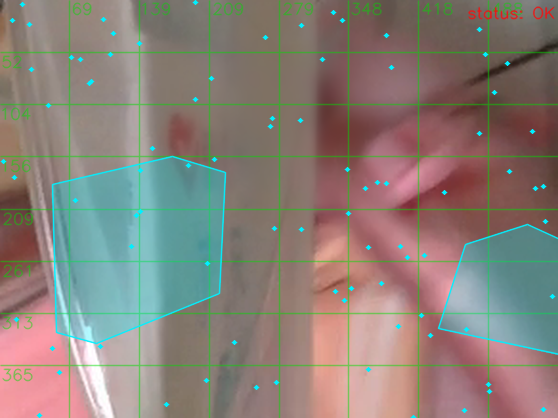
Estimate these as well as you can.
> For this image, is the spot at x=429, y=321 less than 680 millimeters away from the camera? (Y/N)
Y.
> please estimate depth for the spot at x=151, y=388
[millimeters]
Roughly 91 millimeters.
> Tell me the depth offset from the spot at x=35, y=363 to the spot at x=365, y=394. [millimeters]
Around 51 millimeters, I think.
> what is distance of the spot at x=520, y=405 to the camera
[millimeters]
It's roughly 250 millimeters from the lens.
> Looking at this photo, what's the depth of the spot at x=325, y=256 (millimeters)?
The depth is 319 millimeters.
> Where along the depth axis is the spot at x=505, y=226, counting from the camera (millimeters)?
The camera is 274 millimeters from the spot at x=505, y=226.
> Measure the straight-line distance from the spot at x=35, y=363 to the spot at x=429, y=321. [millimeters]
142 millimeters or so.
